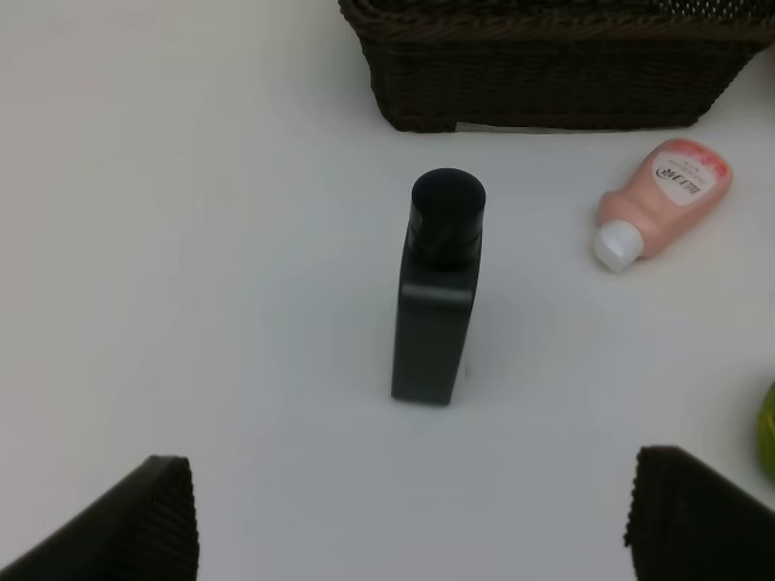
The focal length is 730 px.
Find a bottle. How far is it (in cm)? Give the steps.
Position in the image: (434, 297)
Edges: (400, 281), (475, 290)
Apparent span = √((475 − 400)² + (290 − 281)²) = 76 px
Actual span ≈ 3.3 cm
Distance = focal length × actual span / apparent span = 730 × 3.3 / 76 = 31.7 cm
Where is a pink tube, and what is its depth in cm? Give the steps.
Position in the image: (665, 197)
Edges: (632, 177), (683, 234)
Apparent span = √((683 − 632)² + (234 − 177)²) = 76 px
Actual span ≈ 4.8 cm
Distance = focal length × actual span / apparent span = 730 × 4.8 / 76 = 46.1 cm
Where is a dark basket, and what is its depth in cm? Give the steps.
Position in the image: (545, 65)
Edges: (368, 66), (745, 66)
Apparent span = 745 − 368 = 377 px
Actual span ≈ 25.0 cm
Distance = focal length × actual span / apparent span = 730 × 25.0 / 377 = 48.4 cm
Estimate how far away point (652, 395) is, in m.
0.415
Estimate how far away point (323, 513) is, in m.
0.366
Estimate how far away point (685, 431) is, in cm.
40.2
